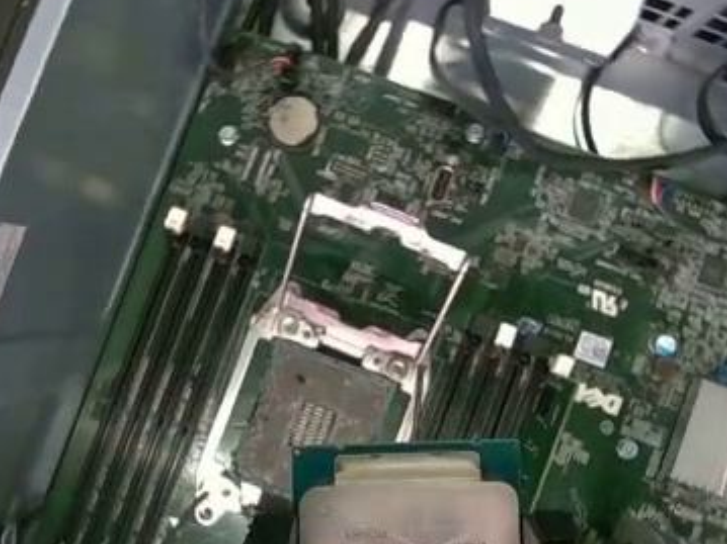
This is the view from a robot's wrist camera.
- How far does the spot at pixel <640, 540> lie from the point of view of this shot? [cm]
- Its depth is about 27.8cm.
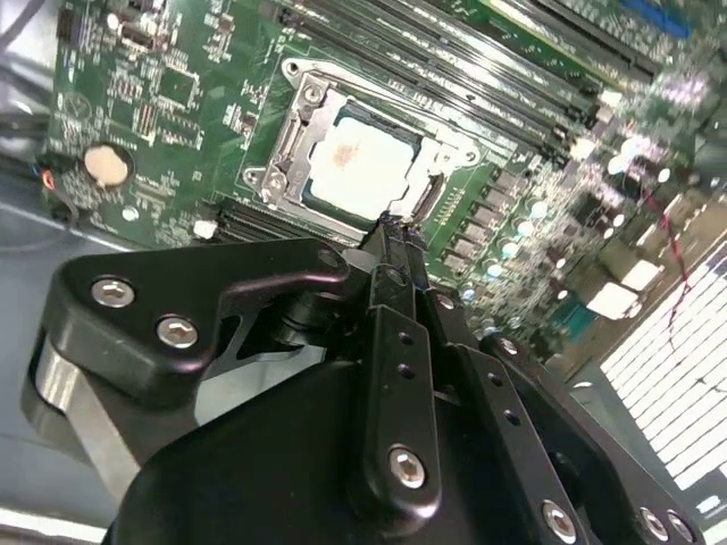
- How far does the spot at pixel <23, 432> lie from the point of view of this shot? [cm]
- Its depth is about 14.2cm.
